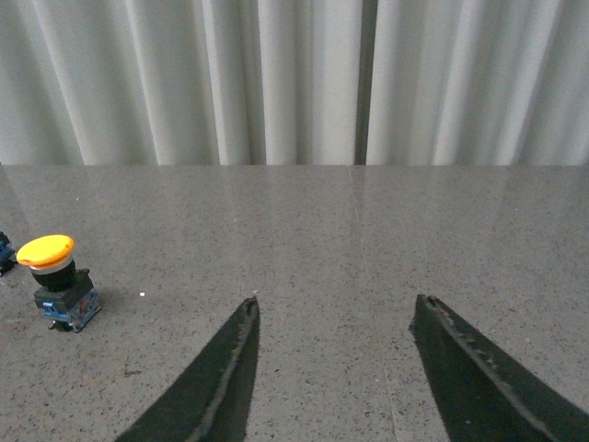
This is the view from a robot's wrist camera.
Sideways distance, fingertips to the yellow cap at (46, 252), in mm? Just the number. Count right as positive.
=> -196
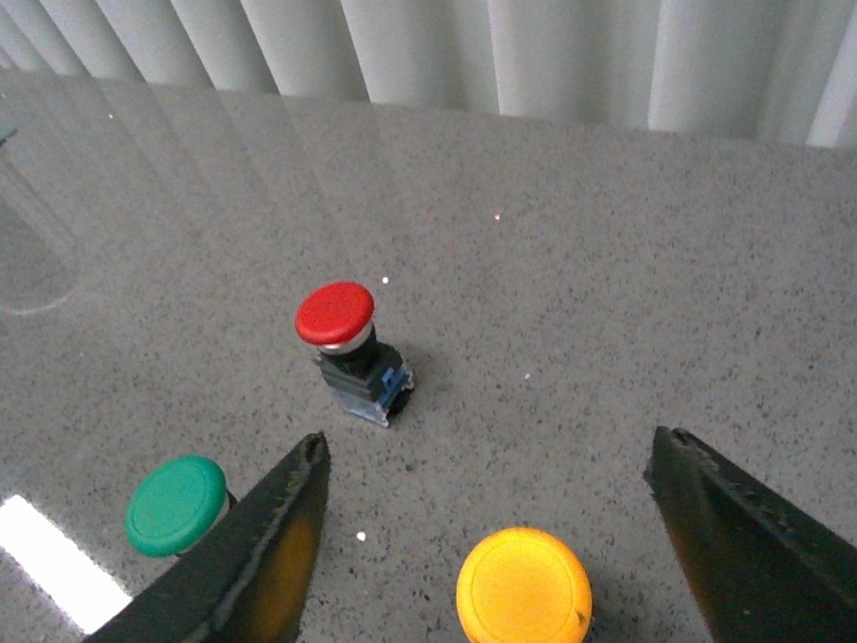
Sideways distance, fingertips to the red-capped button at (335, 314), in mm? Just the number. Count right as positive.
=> -53
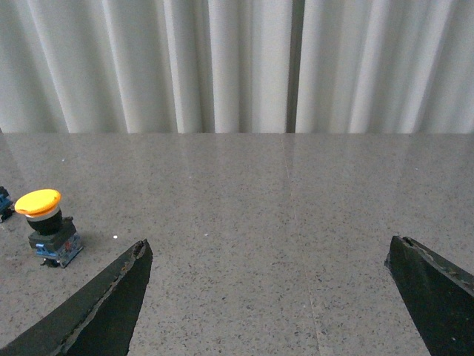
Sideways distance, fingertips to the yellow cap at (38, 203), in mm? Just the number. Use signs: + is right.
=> -196
